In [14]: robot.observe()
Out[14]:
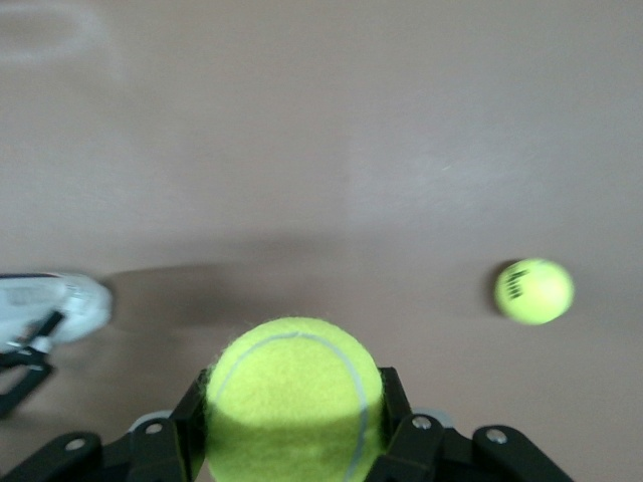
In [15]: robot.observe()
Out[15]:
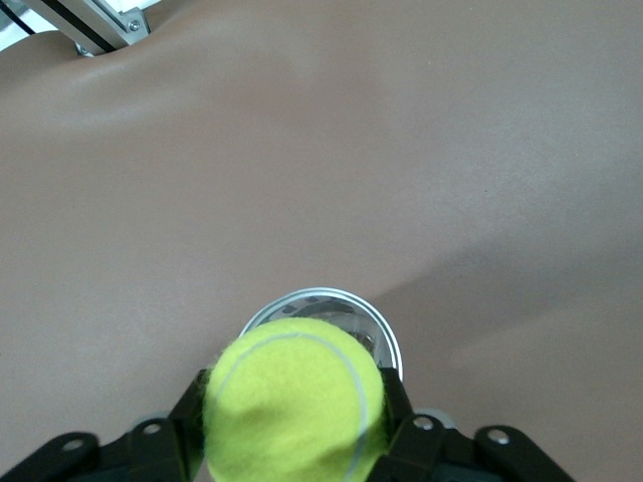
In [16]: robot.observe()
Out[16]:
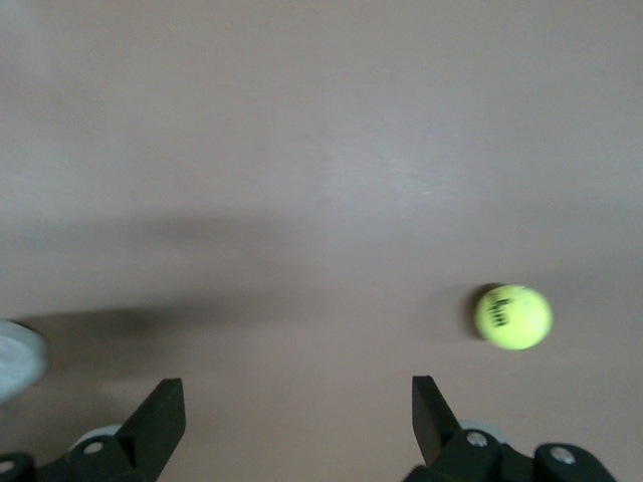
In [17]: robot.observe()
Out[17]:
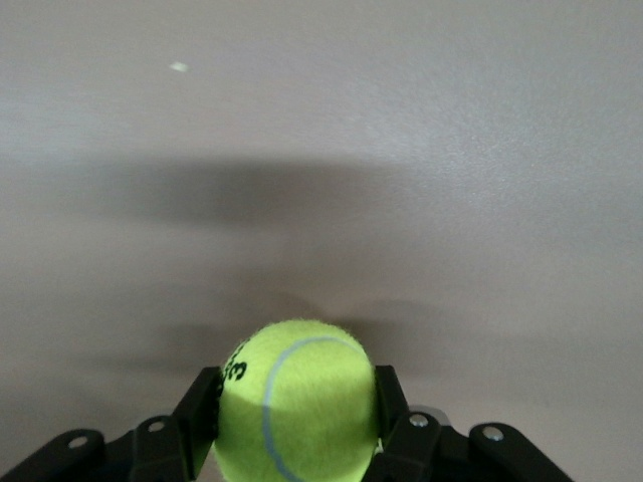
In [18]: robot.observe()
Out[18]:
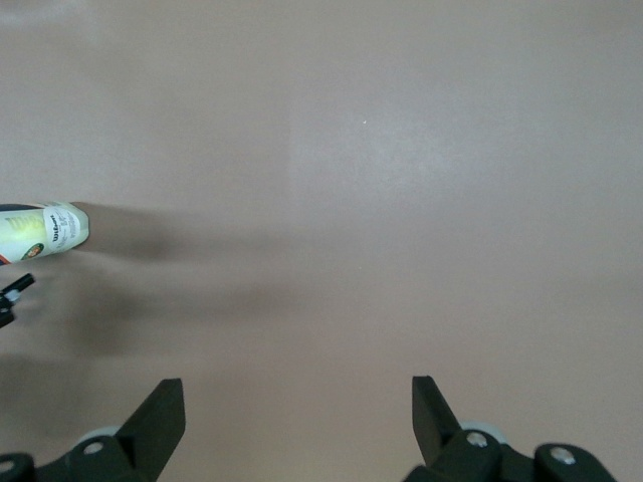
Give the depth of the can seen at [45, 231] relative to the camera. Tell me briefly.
The can seen at [45, 231] sits 18.7 inches from the camera.

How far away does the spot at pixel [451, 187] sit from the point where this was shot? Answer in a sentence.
The distance between the lens and the spot at pixel [451, 187] is 22.9 inches.

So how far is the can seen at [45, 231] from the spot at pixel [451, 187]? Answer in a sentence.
The estimated distance from the spot at pixel [451, 187] to the can seen at [45, 231] is 21.7 inches.

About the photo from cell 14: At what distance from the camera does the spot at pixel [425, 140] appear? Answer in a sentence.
The distance from the camera to the spot at pixel [425, 140] is 17.2 inches.

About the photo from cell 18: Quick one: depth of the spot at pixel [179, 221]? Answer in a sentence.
The z-distance from the camera to the spot at pixel [179, 221] is 23.2 inches.

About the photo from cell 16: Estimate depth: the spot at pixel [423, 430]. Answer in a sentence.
The distance from the camera to the spot at pixel [423, 430] is 5.2 inches.

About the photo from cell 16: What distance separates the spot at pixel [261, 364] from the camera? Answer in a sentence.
The spot at pixel [261, 364] lies at roughly 16.7 inches from the camera.

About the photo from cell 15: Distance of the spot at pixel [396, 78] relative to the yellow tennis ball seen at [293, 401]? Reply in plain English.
Straight-line distance, the yellow tennis ball seen at [293, 401] to the spot at pixel [396, 78]: 13.5 inches.

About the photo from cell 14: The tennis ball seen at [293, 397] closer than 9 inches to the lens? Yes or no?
Yes.

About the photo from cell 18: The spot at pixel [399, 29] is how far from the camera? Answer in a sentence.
In camera coordinates, the spot at pixel [399, 29] has a depth of 21.7 inches.

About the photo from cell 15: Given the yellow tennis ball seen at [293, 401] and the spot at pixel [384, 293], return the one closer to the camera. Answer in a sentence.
Comparing the yellow tennis ball seen at [293, 401] and the spot at pixel [384, 293], the smaller distance from the camera belongs to the yellow tennis ball seen at [293, 401].

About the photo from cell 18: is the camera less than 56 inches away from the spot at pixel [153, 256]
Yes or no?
Yes.

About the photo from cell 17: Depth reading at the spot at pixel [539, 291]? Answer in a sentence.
Relative to the camera, the spot at pixel [539, 291] sits at a depth of 7.4 inches.

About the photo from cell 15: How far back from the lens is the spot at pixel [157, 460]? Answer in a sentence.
Relative to the camera, the spot at pixel [157, 460] sits at a depth of 3.6 inches.

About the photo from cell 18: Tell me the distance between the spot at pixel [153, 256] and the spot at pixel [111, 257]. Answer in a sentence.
The actual distance between the spot at pixel [153, 256] and the spot at pixel [111, 257] is close to 2.6 inches.

